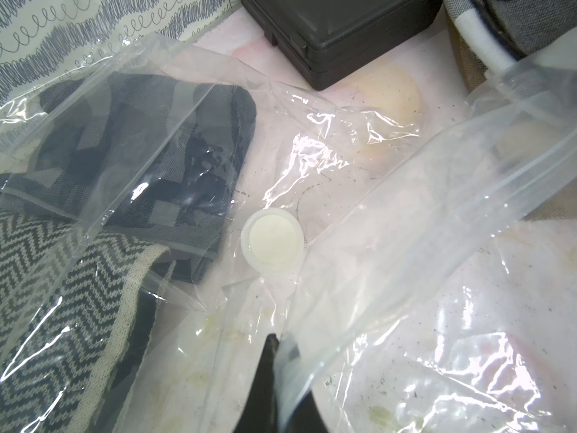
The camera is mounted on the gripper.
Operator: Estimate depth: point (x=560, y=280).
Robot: 215 mm, roughly.
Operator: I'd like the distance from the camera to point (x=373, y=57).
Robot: Roughly 303 mm.
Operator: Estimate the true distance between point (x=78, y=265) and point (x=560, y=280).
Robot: The distance is about 415 mm.
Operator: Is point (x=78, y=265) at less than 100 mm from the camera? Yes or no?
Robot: No
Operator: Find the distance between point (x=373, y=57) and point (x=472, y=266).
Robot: About 249 mm apart.
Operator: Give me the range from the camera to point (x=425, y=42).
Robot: 317 mm.
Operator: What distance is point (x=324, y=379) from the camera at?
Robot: About 209 mm from the camera.
